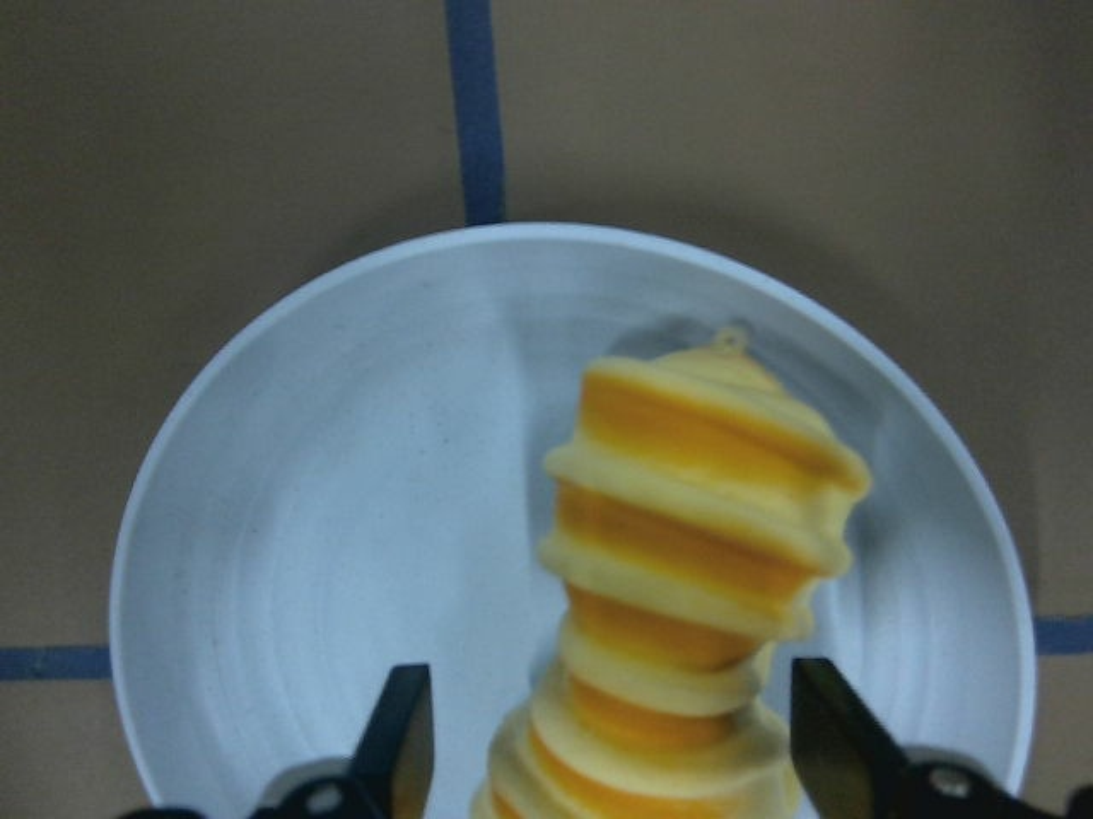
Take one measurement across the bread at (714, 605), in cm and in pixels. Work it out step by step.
True span: about 5.0 cm
Edges: (548, 569), (809, 626)
Span in pixels = sqrt((809 - 548)^2 + (626 - 569)^2) = 267 px
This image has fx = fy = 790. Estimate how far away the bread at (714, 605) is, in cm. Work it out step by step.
Distance = focal length * true span / span in pixels = 790 * 5.0 / 267 = 14.8 cm
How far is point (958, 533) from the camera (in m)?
0.163
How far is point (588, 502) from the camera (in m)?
0.149
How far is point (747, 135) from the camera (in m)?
0.172
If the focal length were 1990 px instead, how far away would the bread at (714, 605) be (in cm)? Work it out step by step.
Distance = focal length * true span / span in pixels = 1990 * 5.0 / 267 = 37.3 cm
